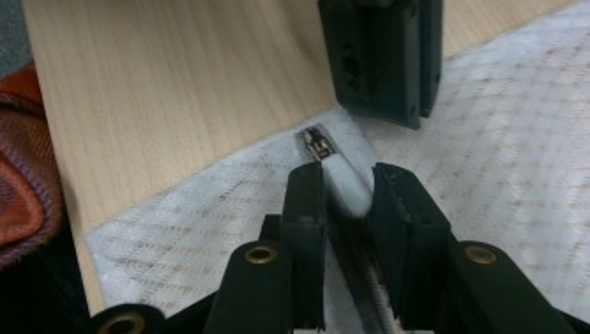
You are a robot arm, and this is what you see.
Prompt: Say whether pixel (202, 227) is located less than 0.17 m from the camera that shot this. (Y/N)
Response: Y

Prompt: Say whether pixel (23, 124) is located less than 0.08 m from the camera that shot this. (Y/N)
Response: N

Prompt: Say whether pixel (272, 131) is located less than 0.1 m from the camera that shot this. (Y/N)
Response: N

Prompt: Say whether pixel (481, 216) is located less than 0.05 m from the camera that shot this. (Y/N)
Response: N

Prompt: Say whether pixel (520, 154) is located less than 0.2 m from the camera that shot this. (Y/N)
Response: Y

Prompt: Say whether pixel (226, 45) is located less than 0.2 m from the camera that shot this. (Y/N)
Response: Y

